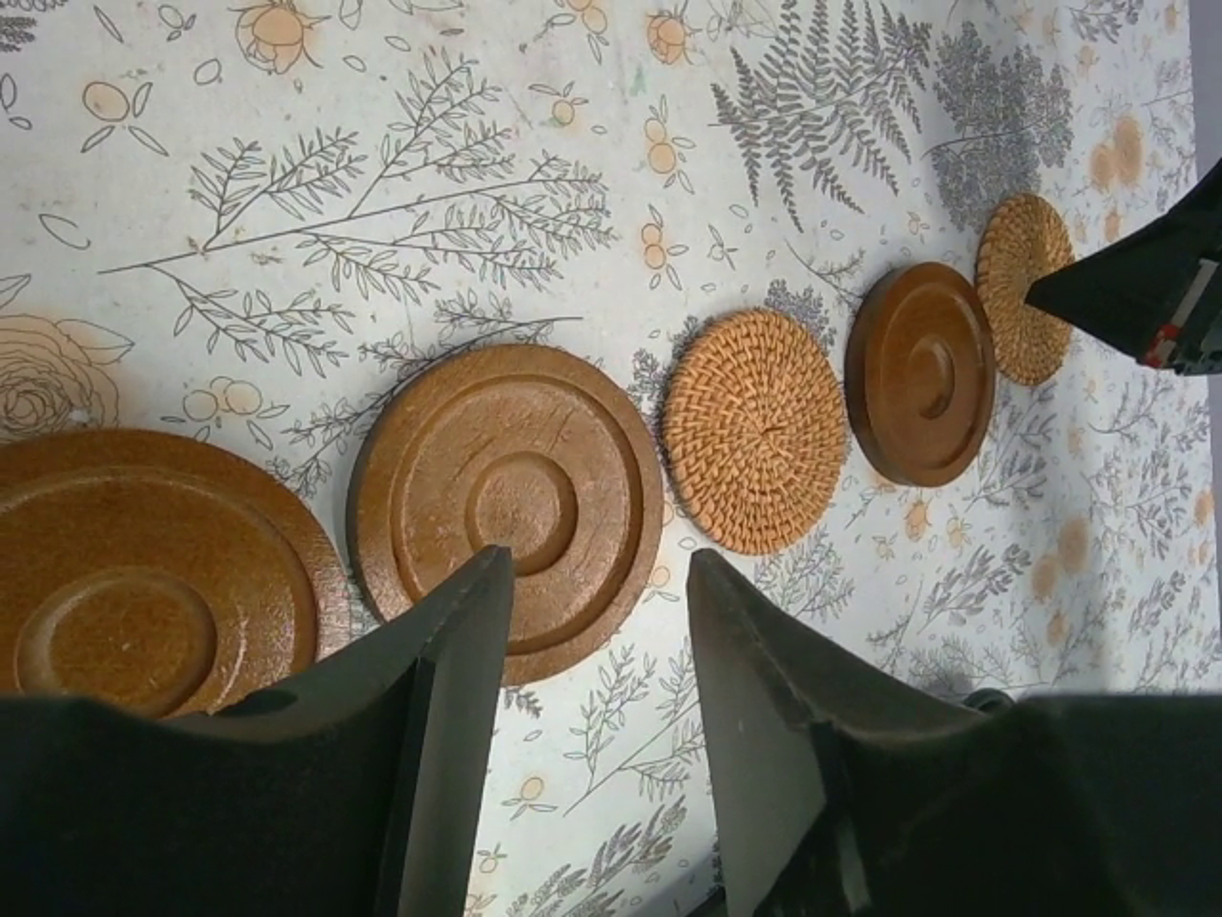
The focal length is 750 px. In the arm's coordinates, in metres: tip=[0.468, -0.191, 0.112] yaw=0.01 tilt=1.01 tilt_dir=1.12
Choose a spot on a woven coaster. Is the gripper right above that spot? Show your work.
Woven coaster: pixel (753, 425)
Going straight down, the gripper lands at: (429, 526)
Offset right in the picture ≈ 0.135 m
Offset up in the picture ≈ 0.035 m
Picture right, in the arm's axes = (cos(yaw), sin(yaw)) = (cos(0.01), sin(0.01)) = (1.000, 0.010)
Picture up, in the arm's axes = (-sin(yaw), cos(yaw)) = (-0.010, 1.000)
Move = offset right × picture right + offset up × picture up = 0.135 × (1.000, 0.010) + 0.035 × (-0.010, 1.000) = (0.135, 0.036) m
New position = tip + move = (0.468, -0.191) + (0.135, 0.036) = (0.603, -0.155) m
Length of the move = √(0.135² + 0.036²) = 0.140 m
Lined up (within 0.02 m)? 0.140 ≥ 0.02, so no
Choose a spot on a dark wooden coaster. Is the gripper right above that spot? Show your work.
Dark wooden coaster: pixel (919, 358)
Going straight down, the gripper lands at: (429, 526)
Offset right in the picture ≈ 0.247 m
Offset up in the picture ≈ 0.071 m
Picture right, in the arm's axes = (cos(yaw), sin(yaw)) = (cos(0.01), sin(0.01)) = (1.000, 0.010)
Picture up, in the arm's axes = (-sin(yaw), cos(yaw)) = (-0.010, 1.000)
Move = offset right × picture right + offset up × picture up = 0.247 × (1.000, 0.010) + 0.071 × (-0.010, 1.000) = (0.246, 0.073) m
New position = tip + move = (0.468, -0.191) + (0.246, 0.073) = (0.714, -0.118) m
Length of the move = √(0.246² + 0.073²) = 0.257 m
Lined up (within 0.02 m)? 0.257 ≥ 0.02, so no
